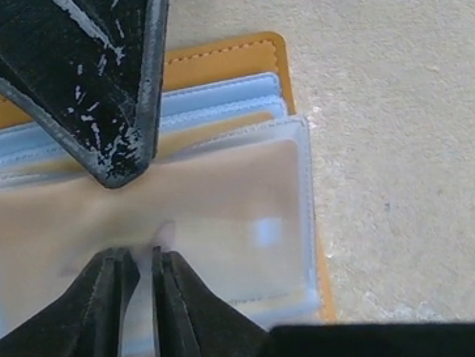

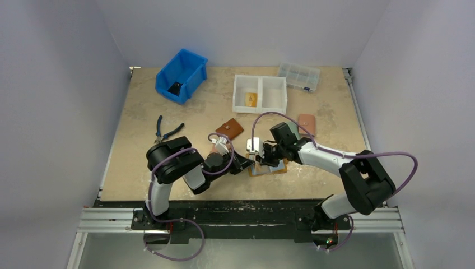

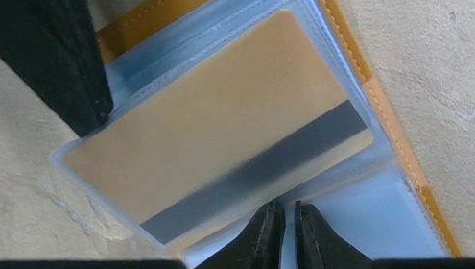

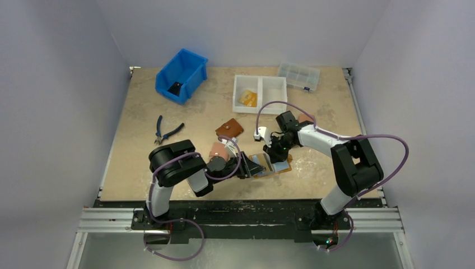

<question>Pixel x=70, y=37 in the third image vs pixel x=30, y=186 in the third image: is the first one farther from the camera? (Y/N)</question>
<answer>N</answer>
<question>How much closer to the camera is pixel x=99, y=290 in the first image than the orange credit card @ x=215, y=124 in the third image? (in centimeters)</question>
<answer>2.8 cm</answer>
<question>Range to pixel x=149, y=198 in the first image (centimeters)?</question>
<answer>15.6 cm</answer>
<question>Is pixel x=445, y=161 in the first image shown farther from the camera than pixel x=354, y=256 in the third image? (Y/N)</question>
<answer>Y</answer>
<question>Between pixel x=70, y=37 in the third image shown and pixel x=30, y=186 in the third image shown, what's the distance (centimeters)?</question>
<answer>10.0 cm</answer>
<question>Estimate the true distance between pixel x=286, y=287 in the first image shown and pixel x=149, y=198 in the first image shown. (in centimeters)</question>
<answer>4.8 cm</answer>
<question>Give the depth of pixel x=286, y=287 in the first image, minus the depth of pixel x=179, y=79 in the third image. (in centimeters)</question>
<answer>4.1 cm</answer>
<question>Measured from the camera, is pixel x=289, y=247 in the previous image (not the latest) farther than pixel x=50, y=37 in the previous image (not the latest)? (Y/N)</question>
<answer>Y</answer>
